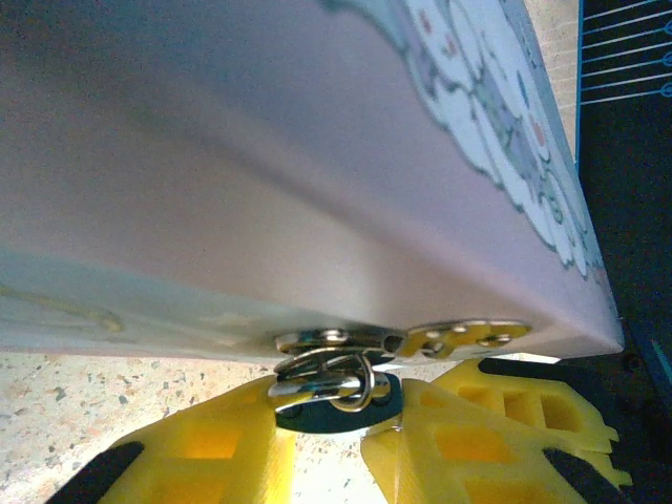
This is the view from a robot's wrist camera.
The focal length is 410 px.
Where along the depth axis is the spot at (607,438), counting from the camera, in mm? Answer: Roughly 114mm
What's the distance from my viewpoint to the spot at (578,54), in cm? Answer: Roughly 51.8cm
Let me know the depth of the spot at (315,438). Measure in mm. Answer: Roughly 184mm
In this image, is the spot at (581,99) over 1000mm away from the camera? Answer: No
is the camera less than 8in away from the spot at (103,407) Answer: Yes
